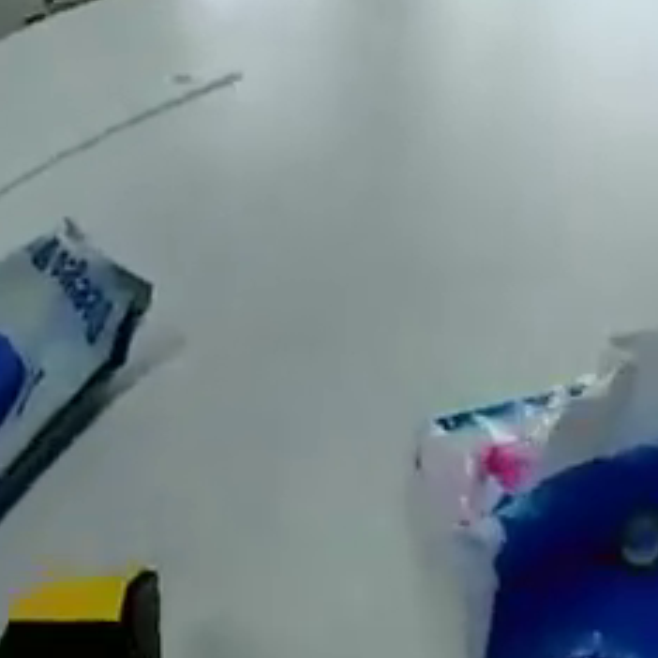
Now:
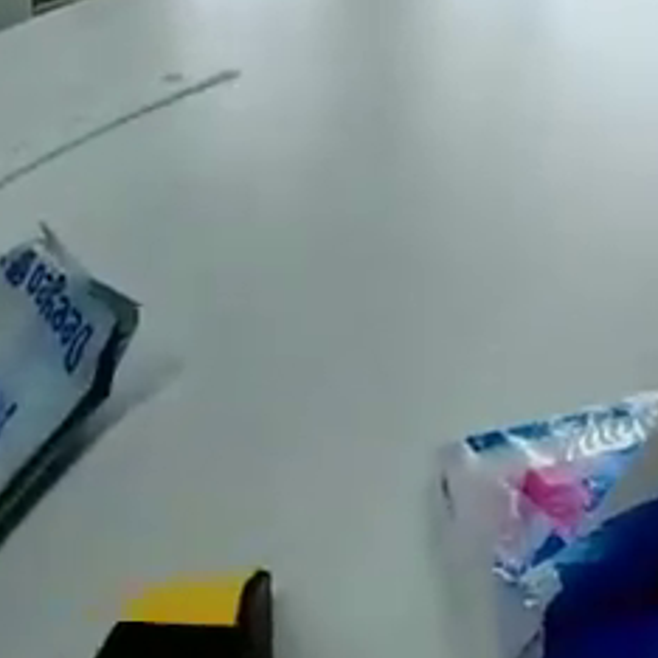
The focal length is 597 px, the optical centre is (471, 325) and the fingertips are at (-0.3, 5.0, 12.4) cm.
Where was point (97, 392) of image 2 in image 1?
[114, 360]
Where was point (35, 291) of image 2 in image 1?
[59, 274]
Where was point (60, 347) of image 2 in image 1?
[82, 321]
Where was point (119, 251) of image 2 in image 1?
[135, 239]
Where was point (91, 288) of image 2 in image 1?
[110, 270]
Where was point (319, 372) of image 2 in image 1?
[308, 348]
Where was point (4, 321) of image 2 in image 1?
[31, 300]
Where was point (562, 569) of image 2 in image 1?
[505, 522]
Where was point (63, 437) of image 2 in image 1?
[82, 399]
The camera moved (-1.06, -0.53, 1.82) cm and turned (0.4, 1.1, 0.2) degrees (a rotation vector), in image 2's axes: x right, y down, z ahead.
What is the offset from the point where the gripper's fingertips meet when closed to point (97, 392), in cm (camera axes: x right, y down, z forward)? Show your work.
Same point in image 1: (114, 360)
Lens distortion: too large to triangulate
Depth by eye ~ 14.8 cm
Right of the camera ~ -10.9 cm
Down from the camera ~ 1.9 cm
From the fingertips = (right, down, depth) - fingertips = (-10.9, 1.9, 14.8) - (-0.3, 5.0, 12.4) = (-10.6, -3.1, 2.4) cm
Between the fingers? no
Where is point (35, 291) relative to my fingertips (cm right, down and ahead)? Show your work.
Same point in image 1: (59, 274)
Lens distortion: too large to triangulate
Depth by eye ~ 17.0 cm
Right of the camera ~ -15.5 cm
Down from the camera ~ -1.2 cm
From the fingertips = (right, down, depth) - fingertips = (-15.5, -1.2, 17.0) - (-0.3, 5.0, 12.4) = (-15.2, -6.2, 4.6) cm
Between the fingers? no
